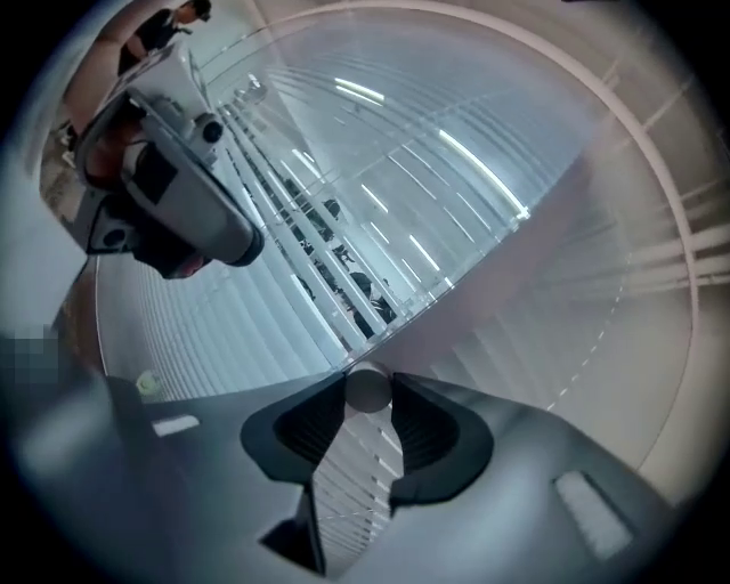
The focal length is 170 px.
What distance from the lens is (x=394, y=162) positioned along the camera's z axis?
0.161 m

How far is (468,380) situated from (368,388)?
0.104m

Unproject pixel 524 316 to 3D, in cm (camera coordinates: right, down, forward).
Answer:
(15.9, 2.8, 13.7)

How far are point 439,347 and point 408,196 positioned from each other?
140 mm

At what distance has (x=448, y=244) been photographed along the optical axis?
5.88 inches

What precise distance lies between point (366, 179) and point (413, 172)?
1.98 inches

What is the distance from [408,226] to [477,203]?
3.15 inches

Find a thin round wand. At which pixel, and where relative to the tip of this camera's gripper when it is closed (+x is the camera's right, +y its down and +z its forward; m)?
(367, 389), offset (0.008, 0.013, -0.003)

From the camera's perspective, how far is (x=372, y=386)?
4.07 inches

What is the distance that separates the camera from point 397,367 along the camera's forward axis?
115 mm

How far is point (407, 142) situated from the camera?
16.2 centimetres

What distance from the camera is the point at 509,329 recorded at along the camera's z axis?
13.8 centimetres

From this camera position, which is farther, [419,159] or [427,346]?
[419,159]

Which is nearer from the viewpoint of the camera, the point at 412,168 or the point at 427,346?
the point at 427,346

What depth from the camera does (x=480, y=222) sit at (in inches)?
5.81

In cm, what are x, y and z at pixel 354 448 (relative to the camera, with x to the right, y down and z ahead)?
(-1.3, 16.8, 14.1)

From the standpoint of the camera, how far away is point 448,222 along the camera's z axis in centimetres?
15.1

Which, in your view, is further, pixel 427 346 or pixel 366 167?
pixel 366 167
